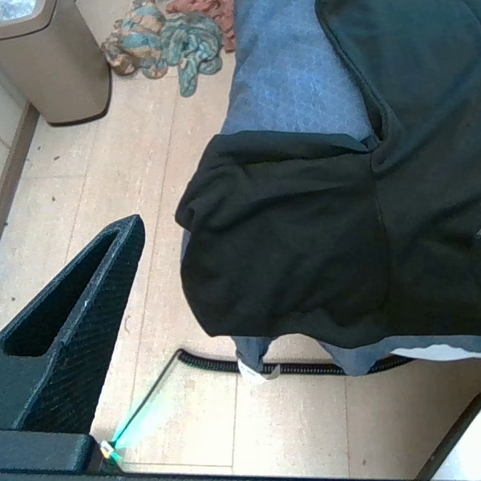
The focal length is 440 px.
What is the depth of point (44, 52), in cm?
95.3
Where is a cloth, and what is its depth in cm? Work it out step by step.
Location: (155, 41)
Endpoints: (113, 28), (221, 65)
Span in the image = sqrt((221 - 113)^2 + (65 - 28)^2) = 114 px
Physical span: about 31.9 cm
Depth = focal length * physical span / span in the image = 440 * 31.9 / 114 = 123.1 cm
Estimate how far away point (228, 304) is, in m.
0.366
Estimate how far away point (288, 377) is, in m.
0.875
